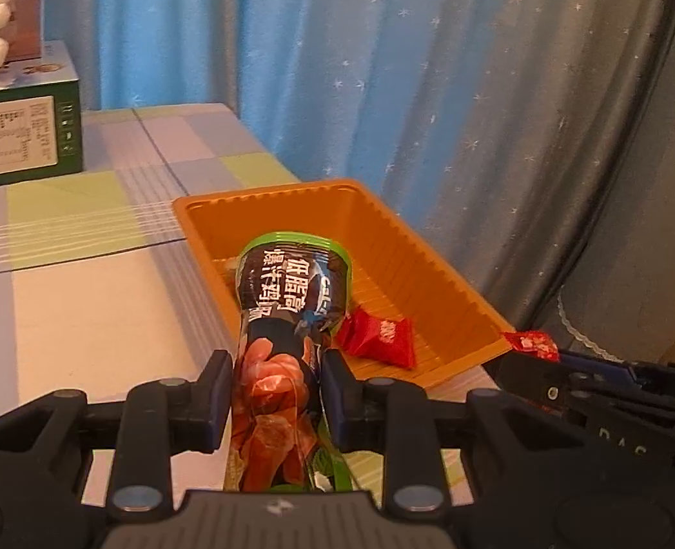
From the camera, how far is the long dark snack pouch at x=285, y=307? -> Somewhere near 6.3 inches.
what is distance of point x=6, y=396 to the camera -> That's 11.5 inches.
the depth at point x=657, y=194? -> Roughly 35.2 inches from the viewpoint.
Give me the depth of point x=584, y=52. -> About 35.2 inches.
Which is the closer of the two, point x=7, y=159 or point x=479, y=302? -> Point x=479, y=302 is closest.
